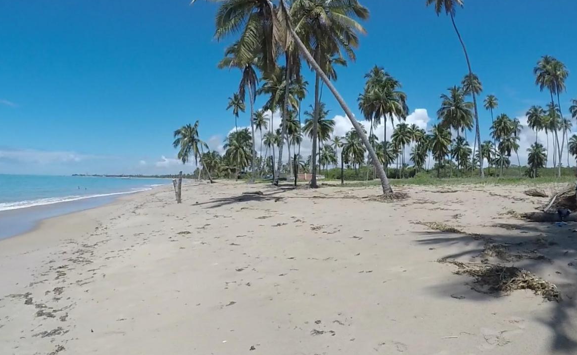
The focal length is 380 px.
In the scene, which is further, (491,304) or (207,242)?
(207,242)

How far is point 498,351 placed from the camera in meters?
2.88

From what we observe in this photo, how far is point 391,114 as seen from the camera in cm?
4058

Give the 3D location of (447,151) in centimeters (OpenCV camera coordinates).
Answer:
(2361, -387, 5692)

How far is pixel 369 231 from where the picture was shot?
7625 mm

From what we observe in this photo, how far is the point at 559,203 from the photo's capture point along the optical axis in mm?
8514

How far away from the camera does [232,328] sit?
385 centimetres

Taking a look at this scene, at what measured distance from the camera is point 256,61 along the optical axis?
85.6 ft

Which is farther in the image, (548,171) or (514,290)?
(548,171)

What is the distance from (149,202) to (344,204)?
49.9 ft

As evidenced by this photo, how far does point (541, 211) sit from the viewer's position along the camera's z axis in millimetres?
8249

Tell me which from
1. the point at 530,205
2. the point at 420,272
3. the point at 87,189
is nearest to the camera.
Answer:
the point at 420,272

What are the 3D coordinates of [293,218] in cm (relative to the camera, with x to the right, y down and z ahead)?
(13, 117, 1093)

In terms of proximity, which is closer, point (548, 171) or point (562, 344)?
point (562, 344)

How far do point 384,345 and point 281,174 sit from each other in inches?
2860

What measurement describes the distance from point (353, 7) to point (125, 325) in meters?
17.6

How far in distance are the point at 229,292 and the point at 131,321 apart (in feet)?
3.97

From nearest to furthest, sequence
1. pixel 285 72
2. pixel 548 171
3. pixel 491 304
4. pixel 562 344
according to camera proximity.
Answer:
pixel 562 344 → pixel 491 304 → pixel 285 72 → pixel 548 171

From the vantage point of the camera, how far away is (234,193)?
25.1 m

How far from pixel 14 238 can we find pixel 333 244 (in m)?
10.9

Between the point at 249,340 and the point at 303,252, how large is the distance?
308 cm

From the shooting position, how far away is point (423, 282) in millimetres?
4325

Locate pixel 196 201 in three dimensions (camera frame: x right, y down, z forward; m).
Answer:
(-4.99, 1.31, 20.45)
